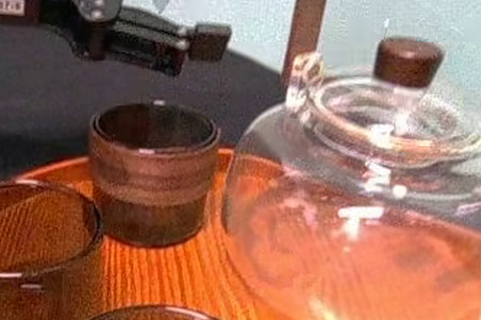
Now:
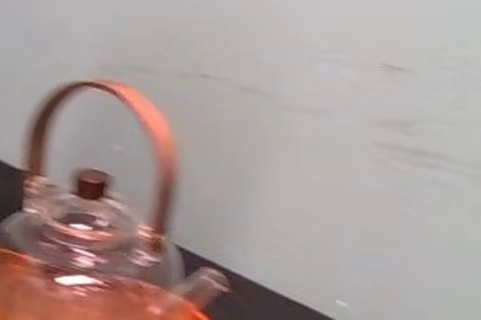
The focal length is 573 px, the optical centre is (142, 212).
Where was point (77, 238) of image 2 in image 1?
[373, 147]
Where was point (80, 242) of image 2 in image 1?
[375, 153]
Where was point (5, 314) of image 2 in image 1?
[250, 251]
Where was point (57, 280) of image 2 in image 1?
[333, 209]
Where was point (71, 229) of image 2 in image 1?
[364, 132]
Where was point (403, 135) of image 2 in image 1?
out of view
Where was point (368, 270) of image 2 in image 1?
out of view
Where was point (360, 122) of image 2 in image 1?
out of view
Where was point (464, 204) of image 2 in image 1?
out of view
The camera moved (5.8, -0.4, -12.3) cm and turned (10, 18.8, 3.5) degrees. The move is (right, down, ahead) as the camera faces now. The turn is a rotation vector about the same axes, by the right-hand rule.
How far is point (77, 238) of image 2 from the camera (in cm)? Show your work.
Match in image 1: (373, 147)
Lens distortion: small
Without the rotation = (373, 147) rotated by (-10, -18.8, -3.5) degrees = (172, 242)
Parallax in x = 172 - 77 = 95 px
Pixels from centre = 172 - 142 = 30 px
Depth = (focal length * move right - pixels from centre * move ahead) / parallax = (573 * 5.8 - 30 * (-12.3)) / 95 = (3323.4 - (-369)) / 95 = 3692.4 / 95 = 38.9 cm
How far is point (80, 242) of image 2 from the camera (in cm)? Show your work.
Match in image 1: (375, 153)
Lens distortion: small
Without the rotation = (375, 153) rotated by (-10, -18.8, -3.5) degrees = (174, 247)
Parallax in x = 174 - 80 = 94 px
Pixels from centre = 174 - 142 = 32 px
Depth = (focal length * move right - pixels from centre * move ahead) / parallax = (573 * 5.8 - 32 * (-12.3)) / 94 = (3323.4 - (-393.6)) / 94 = 3717 / 94 = 39.5 cm
